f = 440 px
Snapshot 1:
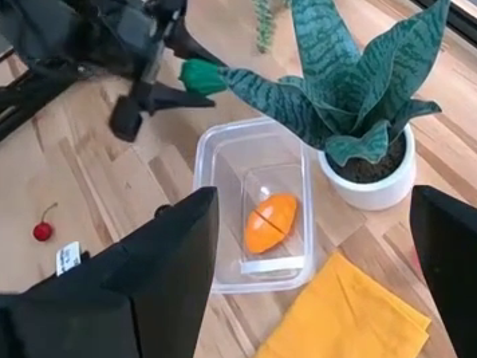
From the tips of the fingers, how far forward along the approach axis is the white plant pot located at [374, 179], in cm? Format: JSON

{"answer_cm": 27.5}

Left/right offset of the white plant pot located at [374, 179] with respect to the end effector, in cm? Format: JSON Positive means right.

{"right_cm": 7.9}

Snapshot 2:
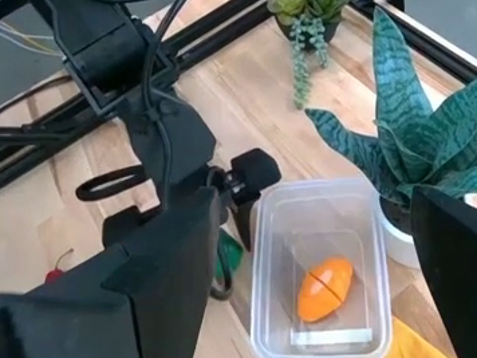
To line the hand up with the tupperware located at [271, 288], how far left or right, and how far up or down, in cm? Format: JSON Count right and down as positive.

{"right_cm": -1.9, "down_cm": 25.0}

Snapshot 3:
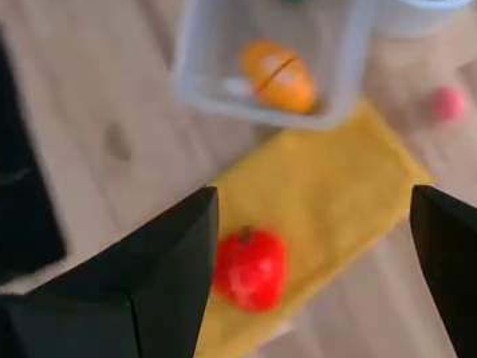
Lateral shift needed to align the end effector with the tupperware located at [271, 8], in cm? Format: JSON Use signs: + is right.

{"right_cm": -1.8}

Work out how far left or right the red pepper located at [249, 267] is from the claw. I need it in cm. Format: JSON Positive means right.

{"right_cm": -3.2}

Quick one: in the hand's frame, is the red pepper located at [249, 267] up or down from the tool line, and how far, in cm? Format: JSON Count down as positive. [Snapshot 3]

{"down_cm": 14.4}

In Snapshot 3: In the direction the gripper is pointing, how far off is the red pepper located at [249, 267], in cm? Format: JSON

{"answer_cm": 15.8}

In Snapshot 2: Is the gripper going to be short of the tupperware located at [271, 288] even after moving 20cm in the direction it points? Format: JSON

{"answer": true}

